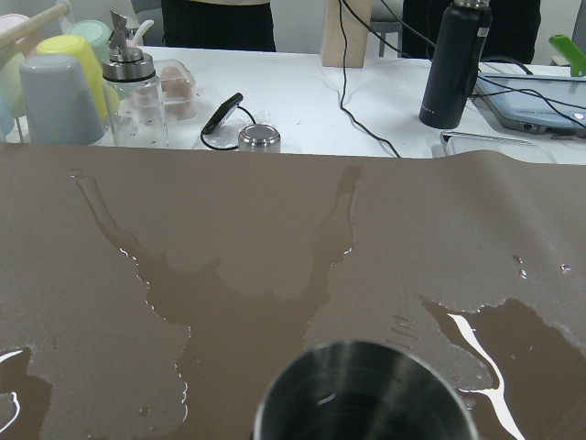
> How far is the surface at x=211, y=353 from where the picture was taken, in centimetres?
23.8 centimetres
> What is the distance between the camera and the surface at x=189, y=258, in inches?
11.7 inches
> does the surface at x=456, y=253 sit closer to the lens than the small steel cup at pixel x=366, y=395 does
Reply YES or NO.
NO
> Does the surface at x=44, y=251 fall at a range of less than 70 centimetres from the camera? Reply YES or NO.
YES
